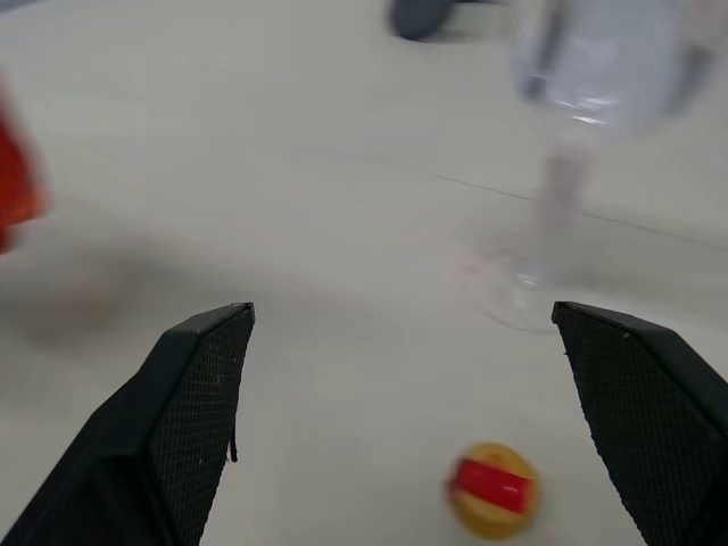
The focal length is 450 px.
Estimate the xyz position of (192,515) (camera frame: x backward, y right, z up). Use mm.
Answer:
(-67, -25, -37)

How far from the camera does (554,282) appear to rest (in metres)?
0.229

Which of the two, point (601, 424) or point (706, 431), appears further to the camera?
point (601, 424)

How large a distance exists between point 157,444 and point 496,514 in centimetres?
12.8

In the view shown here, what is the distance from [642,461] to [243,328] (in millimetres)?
76

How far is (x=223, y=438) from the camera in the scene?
3.16 inches

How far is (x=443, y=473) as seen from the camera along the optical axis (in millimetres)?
161

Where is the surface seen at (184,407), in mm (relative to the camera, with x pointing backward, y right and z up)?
(-66, -26, -20)

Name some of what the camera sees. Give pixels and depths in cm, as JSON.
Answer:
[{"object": "small yellow-and-red cap", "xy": [491, 490], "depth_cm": 15.0}]

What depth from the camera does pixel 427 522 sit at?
152 millimetres

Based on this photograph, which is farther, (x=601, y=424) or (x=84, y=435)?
(x=601, y=424)

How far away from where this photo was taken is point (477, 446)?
0.528 ft

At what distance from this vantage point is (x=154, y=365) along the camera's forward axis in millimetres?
68

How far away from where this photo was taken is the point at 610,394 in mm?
79

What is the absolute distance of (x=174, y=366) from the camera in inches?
2.64

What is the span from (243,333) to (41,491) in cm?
4.6
